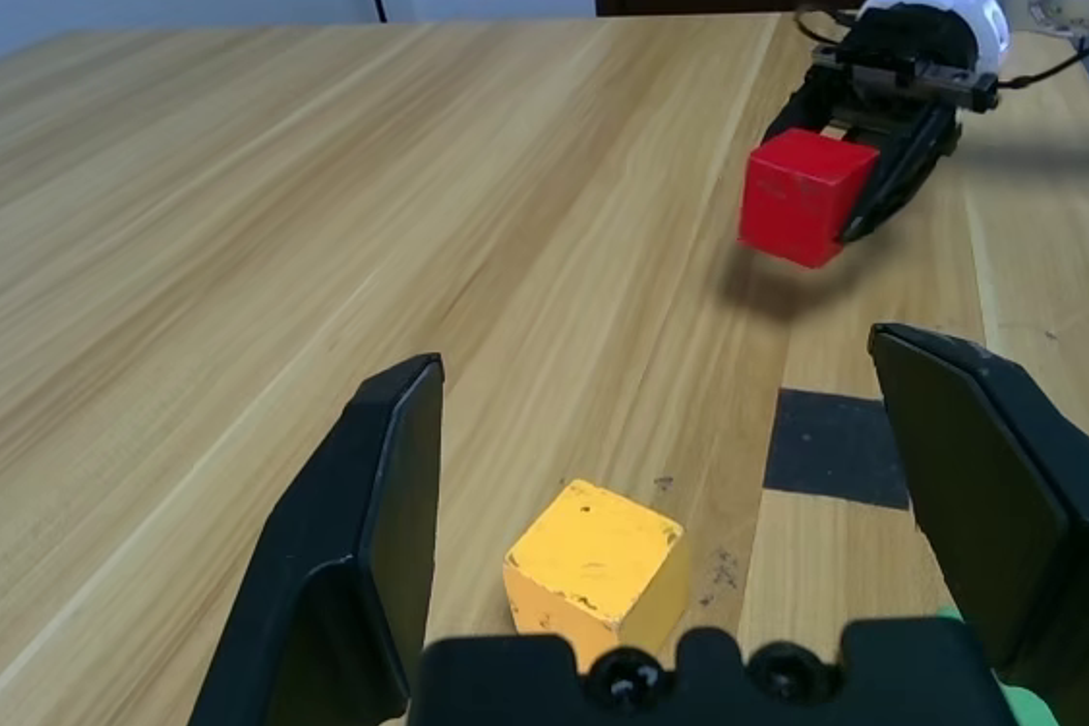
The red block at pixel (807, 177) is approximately 1.7 in in width.
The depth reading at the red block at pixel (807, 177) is 11.6 in.
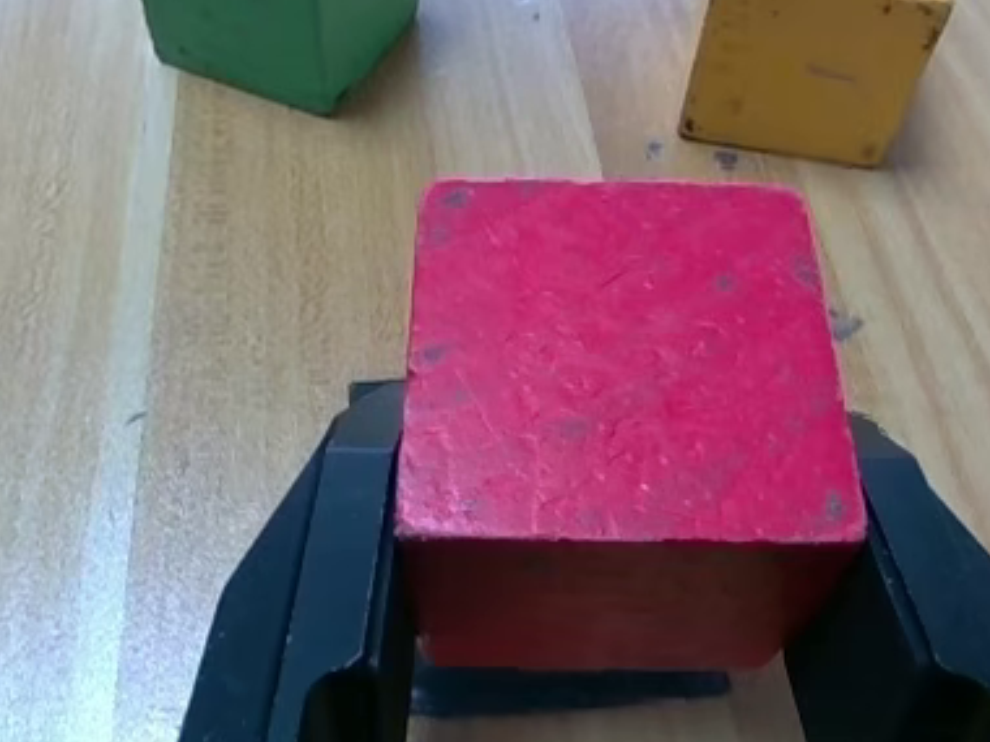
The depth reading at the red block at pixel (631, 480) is 3.6 in.
